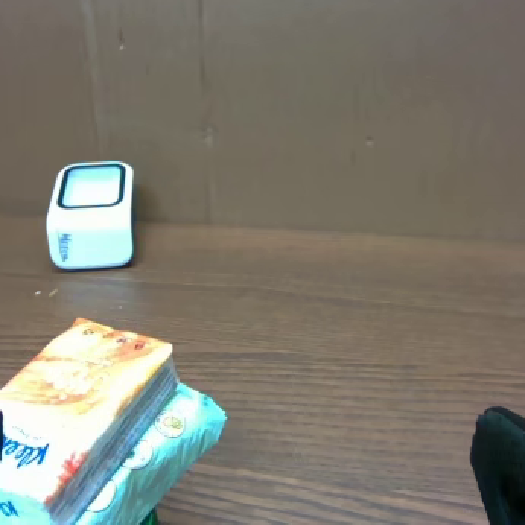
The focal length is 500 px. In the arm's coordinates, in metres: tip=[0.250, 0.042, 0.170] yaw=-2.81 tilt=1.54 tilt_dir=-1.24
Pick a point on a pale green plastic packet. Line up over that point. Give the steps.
Pale green plastic packet: pixel (180, 435)
Going straight down, the gripper lands: below the picture
Offset right in the picture ≈ -0.025 m
Offset up in the picture ≈ 0.073 m
Picture right, in the arm's axes = (cos(yaw), sin(yaw)) = (cos(-2.81), sin(-2.81)) = (-0.946, -0.326)
Picture up, in the arm's axes = (-sin(yaw), cos(yaw)) = (0.326, -0.946)
Move = offset right × picture right + offset up × picture up = -0.025 × (-0.946, -0.326) + 0.073 × (0.326, -0.946) = (0.047, -0.061) m
Target = tip + move = (0.250, 0.042) + (0.047, -0.061) = (0.297, -0.019) m
Length of the move = √(0.047² + (-0.061)²) = 0.077 m
Lined up before the move (within 0.02 m)? 0.077 ≥ 0.02, so no
